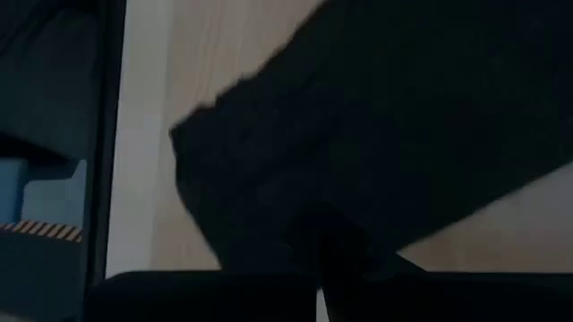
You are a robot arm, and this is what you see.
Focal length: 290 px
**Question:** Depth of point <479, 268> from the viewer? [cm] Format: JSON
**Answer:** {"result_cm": 9.7}

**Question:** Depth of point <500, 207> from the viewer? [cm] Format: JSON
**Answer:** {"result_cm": 9.5}

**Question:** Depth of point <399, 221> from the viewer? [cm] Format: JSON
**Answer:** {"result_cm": 10.6}

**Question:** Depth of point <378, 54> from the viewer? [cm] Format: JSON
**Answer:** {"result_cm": 10.8}

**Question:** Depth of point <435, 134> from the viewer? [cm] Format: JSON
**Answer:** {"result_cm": 10.2}

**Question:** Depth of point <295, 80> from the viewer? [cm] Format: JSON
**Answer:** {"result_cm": 11.9}

